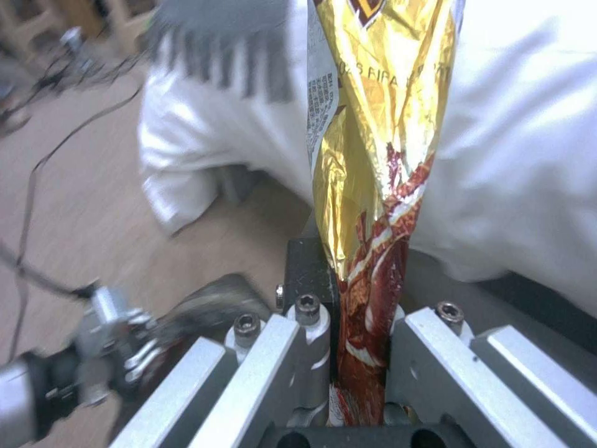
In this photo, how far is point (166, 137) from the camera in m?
0.588

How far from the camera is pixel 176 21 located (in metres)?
0.471

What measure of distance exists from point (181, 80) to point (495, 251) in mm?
484

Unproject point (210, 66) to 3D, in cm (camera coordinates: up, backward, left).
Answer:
(17.6, -43.8, 12.9)

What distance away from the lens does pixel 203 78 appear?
459mm

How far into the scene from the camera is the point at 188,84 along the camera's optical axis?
490 millimetres

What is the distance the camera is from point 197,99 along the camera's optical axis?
48.8 cm

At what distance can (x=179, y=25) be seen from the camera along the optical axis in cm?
47.0

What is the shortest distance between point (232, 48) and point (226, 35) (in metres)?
0.025

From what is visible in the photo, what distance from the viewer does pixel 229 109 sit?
1.417ft

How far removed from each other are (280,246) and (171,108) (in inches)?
15.18

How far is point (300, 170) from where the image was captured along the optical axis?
0.385m

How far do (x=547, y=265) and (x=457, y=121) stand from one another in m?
0.131

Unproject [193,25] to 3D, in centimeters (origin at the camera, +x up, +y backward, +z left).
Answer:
(22.9, -45.4, 16.0)
